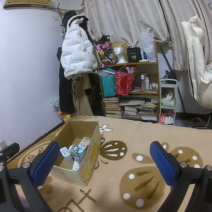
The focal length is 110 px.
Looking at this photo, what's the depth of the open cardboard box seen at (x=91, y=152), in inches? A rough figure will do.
13 inches
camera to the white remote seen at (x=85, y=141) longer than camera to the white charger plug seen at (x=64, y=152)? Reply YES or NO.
YES
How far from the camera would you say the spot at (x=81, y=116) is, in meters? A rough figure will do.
0.82 meters
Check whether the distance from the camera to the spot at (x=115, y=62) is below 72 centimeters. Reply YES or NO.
NO
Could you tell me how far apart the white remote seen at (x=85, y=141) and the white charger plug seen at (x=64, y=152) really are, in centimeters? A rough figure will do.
11 centimeters
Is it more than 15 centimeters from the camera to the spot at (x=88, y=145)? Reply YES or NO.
YES
